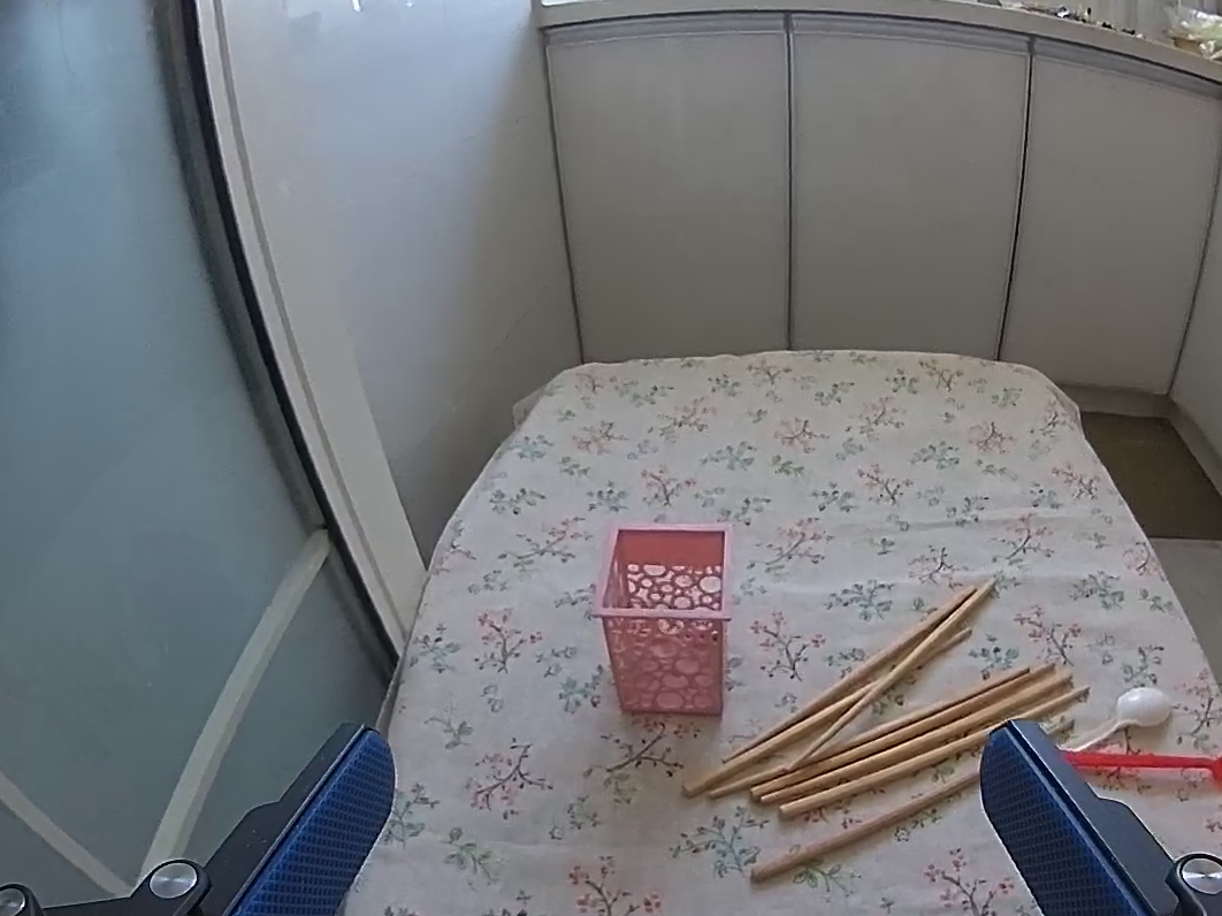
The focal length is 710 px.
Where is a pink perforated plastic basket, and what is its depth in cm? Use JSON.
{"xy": [663, 651], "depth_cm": 41.2}
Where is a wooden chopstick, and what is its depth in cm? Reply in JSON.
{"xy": [855, 678], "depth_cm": 46.3}
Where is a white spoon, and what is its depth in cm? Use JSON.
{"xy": [1136, 709], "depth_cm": 40.6}
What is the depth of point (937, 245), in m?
1.121
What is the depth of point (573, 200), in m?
1.157
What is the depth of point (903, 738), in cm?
42.4
